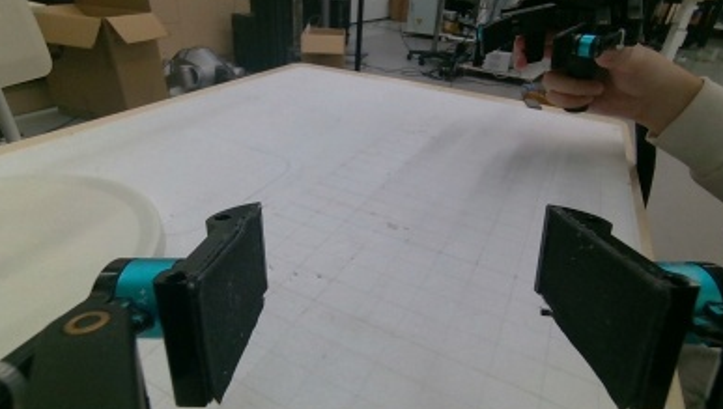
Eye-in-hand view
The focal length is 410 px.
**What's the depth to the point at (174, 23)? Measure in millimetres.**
2763 mm

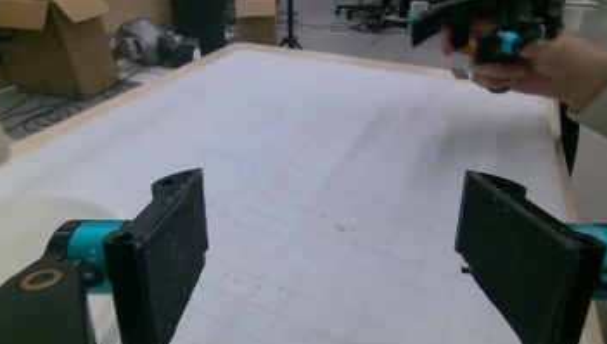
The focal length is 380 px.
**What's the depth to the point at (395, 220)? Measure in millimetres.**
304 mm

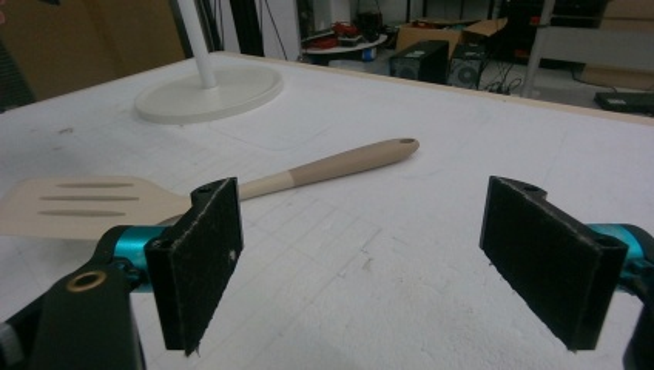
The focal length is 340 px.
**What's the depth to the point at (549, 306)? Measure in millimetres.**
75 mm

